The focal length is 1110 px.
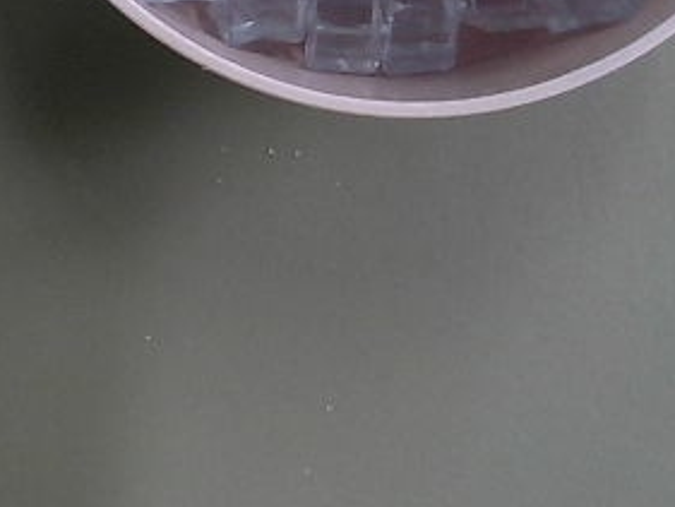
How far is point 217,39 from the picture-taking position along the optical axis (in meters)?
0.274

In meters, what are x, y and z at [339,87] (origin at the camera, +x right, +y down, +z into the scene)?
(0.001, -0.040, 0.265)

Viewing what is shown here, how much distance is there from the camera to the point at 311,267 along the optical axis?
1.136 ft

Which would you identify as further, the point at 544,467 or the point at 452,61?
the point at 544,467

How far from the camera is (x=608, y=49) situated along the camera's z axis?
25.7 centimetres

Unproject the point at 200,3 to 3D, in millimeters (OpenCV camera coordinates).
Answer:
(-34, -63, 275)

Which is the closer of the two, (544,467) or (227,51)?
(227,51)

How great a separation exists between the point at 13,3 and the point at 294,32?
103mm

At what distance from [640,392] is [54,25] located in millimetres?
215

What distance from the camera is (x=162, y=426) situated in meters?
0.343

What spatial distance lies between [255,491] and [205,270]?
70mm

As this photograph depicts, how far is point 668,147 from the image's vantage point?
0.356 metres

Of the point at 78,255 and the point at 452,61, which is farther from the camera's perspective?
the point at 78,255

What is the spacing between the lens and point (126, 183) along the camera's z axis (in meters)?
0.340

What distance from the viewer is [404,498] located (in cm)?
35.1

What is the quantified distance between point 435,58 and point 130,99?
0.330 feet

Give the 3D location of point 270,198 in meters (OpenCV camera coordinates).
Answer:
(-0.021, -0.017, 0.344)

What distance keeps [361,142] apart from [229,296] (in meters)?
0.063

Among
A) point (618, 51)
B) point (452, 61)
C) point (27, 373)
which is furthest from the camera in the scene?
point (27, 373)

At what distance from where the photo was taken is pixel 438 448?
0.352 m

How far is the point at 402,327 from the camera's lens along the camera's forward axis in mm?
350

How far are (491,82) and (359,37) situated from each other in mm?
43

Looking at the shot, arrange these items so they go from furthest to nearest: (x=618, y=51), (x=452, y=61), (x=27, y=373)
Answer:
1. (x=27, y=373)
2. (x=452, y=61)
3. (x=618, y=51)
